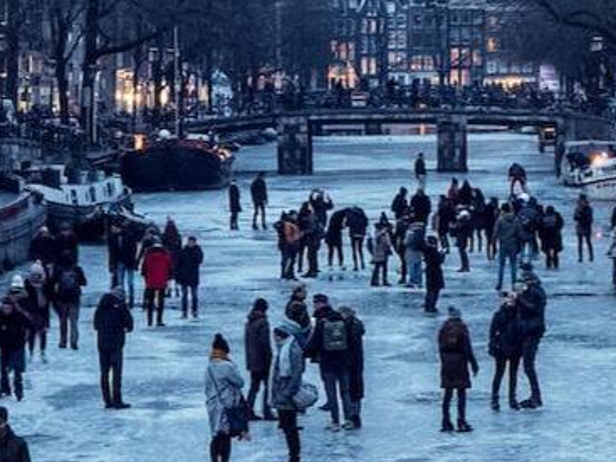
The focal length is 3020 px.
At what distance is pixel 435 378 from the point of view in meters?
42.8

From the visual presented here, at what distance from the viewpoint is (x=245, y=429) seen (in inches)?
1301

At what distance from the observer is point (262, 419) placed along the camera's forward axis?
37606 millimetres

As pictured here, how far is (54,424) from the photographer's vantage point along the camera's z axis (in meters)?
37.5

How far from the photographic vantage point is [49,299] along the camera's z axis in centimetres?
5046

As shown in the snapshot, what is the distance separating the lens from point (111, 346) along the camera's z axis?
39.2m

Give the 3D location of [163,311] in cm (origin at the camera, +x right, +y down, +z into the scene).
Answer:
(-265, 148, 5560)

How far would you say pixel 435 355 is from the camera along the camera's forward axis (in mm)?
46673

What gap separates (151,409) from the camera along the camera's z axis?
3918cm

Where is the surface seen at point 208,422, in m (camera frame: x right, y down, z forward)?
(-1.15, 2.23, 35.17)

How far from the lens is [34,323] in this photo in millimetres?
46580

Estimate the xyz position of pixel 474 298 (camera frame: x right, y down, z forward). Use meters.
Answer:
(3.26, 1.32, 59.22)
